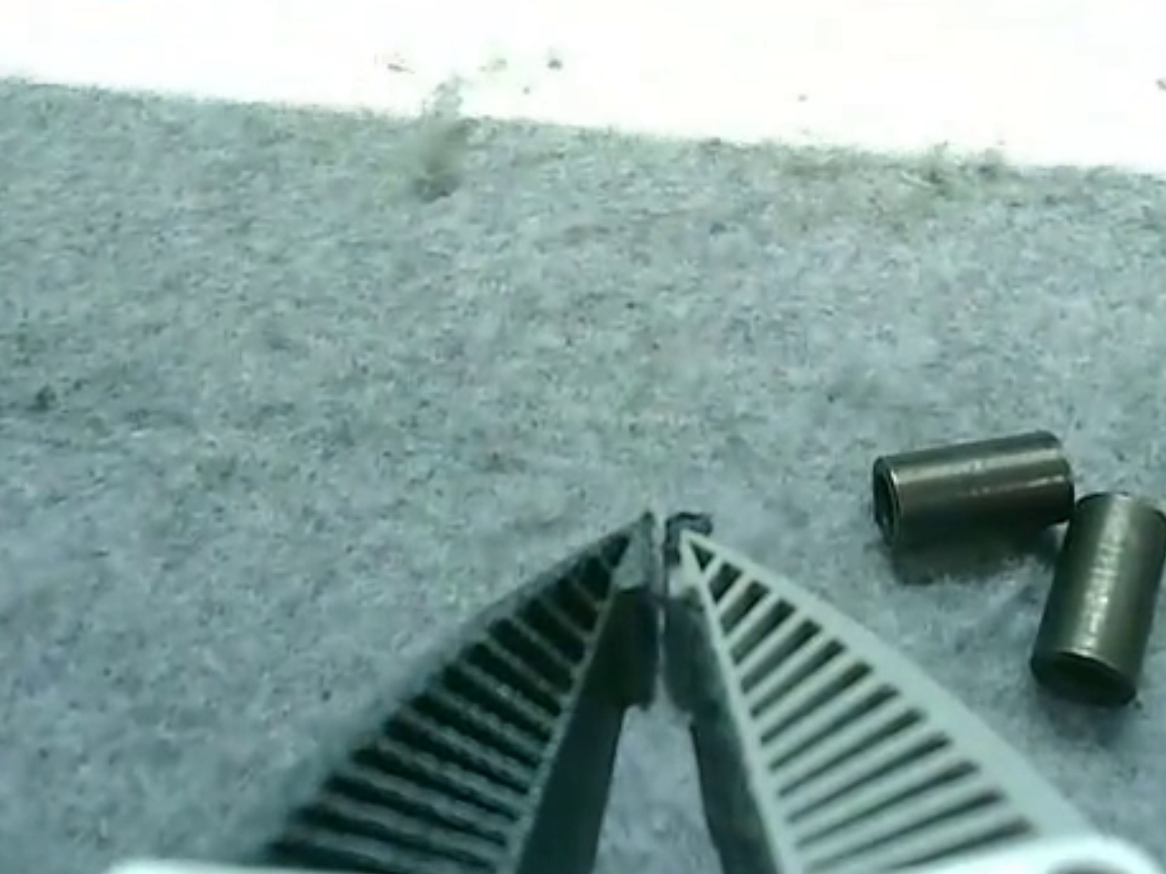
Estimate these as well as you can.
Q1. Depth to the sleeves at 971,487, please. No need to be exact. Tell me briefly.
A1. The distance from the camera to the sleeves at 971,487 is 21 cm.

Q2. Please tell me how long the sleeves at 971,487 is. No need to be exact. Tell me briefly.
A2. In the real world, the longest dimension of the sleeves at 971,487 is about 4 cm.

